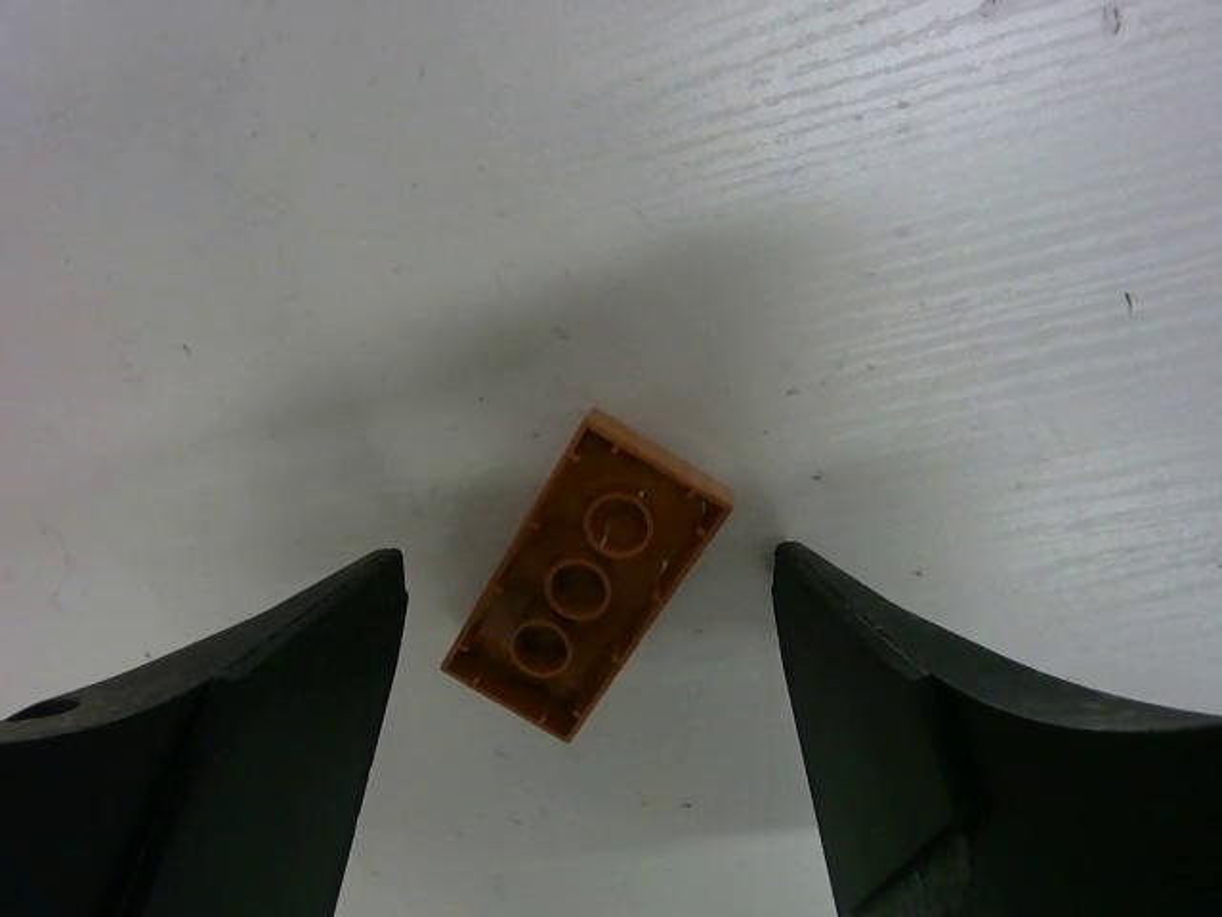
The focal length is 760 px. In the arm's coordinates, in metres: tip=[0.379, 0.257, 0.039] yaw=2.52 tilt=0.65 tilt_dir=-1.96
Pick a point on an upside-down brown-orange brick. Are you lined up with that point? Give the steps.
Upside-down brown-orange brick: at (589, 574)
Where the gripper would land if lowered straight down: (588, 561)
Offset right in the image: about 0.000 m
Offset up in the image: about -0.002 m
Image right, in the arm's axes = (cos(yaw), sin(yaw)) = (cos(2.52), sin(2.52)) = (-0.813, 0.582)
Image up, in the arm's axes = (-sin(yaw), cos(yaw)) = (-0.582, -0.813)
Move = offset right * image right + offset up * image up = 0.000 * (-0.813, 0.582) + (-0.002) * (-0.582, -0.813) = (0.001, 0.002) m
New position = tip + move = (0.379, 0.257) + (0.001, 0.002) = (0.380, 0.259) m
Distance to move = sqrt(0.001^2 + 0.002^2) = 0.002 m
Lined up (within 0.02 m)? 0.002 < 0.02, so yes
